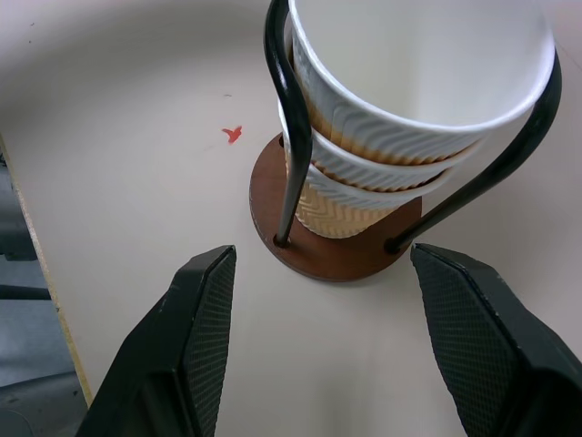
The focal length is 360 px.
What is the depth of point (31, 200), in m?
0.215
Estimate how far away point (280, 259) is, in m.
0.210
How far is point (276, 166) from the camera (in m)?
0.224
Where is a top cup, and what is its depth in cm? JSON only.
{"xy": [411, 56], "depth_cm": 15.0}
